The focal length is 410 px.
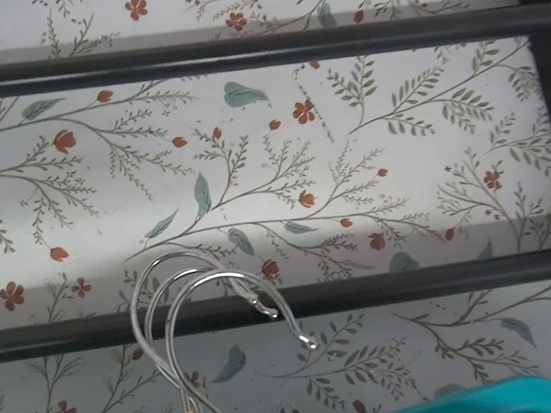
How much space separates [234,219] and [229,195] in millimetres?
16

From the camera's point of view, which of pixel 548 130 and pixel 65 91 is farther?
pixel 548 130

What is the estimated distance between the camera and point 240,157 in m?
0.29

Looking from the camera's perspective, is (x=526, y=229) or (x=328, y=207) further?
(x=526, y=229)

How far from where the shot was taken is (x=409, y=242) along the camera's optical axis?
12.00 inches

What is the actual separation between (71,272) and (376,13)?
28.2 cm

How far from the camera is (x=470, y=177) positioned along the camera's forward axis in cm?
32.6

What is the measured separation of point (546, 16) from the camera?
1.113 ft

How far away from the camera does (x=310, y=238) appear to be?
0.29 m

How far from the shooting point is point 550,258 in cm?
29.1

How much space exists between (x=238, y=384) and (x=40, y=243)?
0.16 m

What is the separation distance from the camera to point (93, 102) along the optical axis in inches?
10.96

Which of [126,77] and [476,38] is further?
[476,38]

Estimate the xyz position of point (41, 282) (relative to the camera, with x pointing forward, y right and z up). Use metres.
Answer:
(0.244, -0.155, -0.046)

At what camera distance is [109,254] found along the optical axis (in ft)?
0.85

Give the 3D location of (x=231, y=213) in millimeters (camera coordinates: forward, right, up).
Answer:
(283, -33, -5)

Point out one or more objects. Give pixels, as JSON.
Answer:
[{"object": "metal hooks", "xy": [205, 298]}]

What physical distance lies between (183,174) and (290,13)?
0.14m
